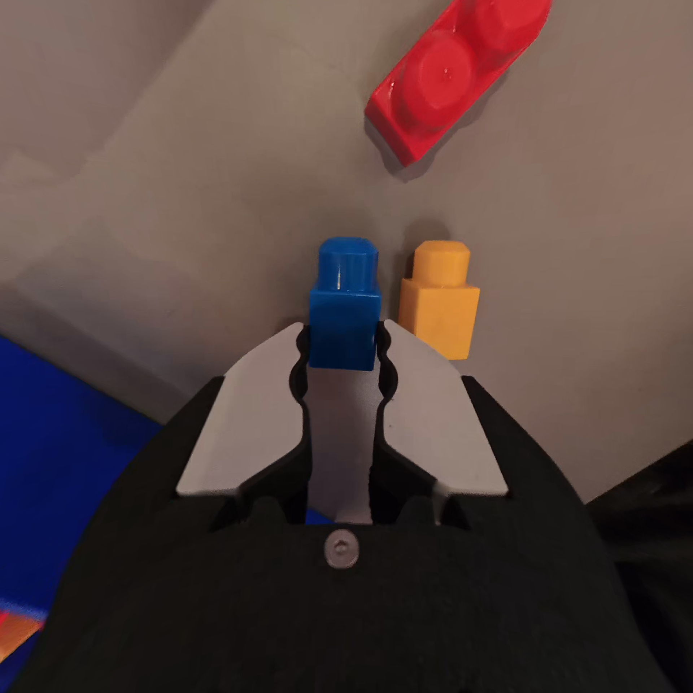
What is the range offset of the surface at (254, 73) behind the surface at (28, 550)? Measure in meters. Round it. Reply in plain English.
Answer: In this image, the surface at (254, 73) is behind the surface at (28, 550) by roughly 0.03 m.
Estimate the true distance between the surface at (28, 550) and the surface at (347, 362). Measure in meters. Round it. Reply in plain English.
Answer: The distance of the surface at (28, 550) from the surface at (347, 362) is about 0.13 m.
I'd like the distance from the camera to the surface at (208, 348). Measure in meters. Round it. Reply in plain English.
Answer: From the viewpoint of this photo, the surface at (208, 348) is 0.17 m away.
